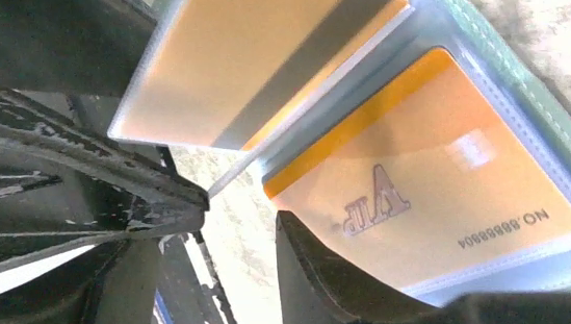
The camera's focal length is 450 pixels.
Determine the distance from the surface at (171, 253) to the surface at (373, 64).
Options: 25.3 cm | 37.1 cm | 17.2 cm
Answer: 17.2 cm
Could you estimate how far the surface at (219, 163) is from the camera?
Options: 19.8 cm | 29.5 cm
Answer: 19.8 cm
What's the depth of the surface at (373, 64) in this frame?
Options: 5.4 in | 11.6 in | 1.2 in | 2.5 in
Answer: 5.4 in
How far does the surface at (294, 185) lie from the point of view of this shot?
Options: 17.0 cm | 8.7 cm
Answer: 17.0 cm
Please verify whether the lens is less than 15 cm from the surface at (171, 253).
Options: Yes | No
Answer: No
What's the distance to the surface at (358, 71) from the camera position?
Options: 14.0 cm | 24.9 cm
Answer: 14.0 cm
